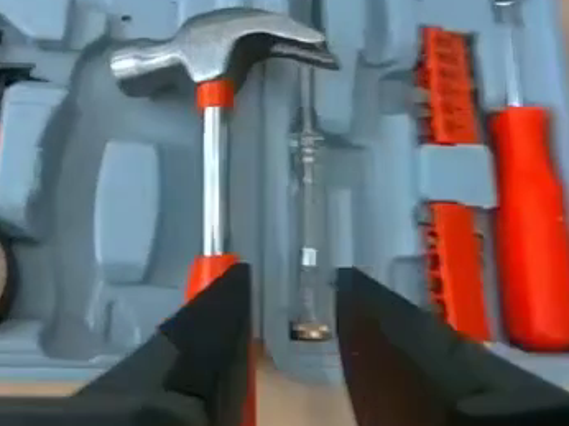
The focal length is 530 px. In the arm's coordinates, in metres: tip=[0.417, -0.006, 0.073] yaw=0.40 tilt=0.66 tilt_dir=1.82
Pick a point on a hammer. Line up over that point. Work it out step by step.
Hammer: at (212, 111)
Where the gripper would land: (258, 319)
Error right in the picture ≈ -0.018 m
Error up in the picture ≈ 0.063 m
Picture right, in the arm's axes = (cos(yaw), sin(yaw)) = (cos(0.40), sin(0.40)) = (0.921, 0.389)
Picture up, in the arm's axes = (-sin(yaw), cos(yaw)) = (-0.389, 0.921)
Move = error right × picture right + error up × picture up = -0.018 × (0.921, 0.389) + 0.063 × (-0.389, 0.921) = (-0.041, 0.051) m
Goal = tip + move = (0.417, -0.006) + (-0.041, 0.051) = (0.376, 0.045) m
Distance to move = √((-0.041)² + 0.051²) = 0.065 m
Already lined up (within 0.02 m)? 0.065 ≥ 0.02, so no
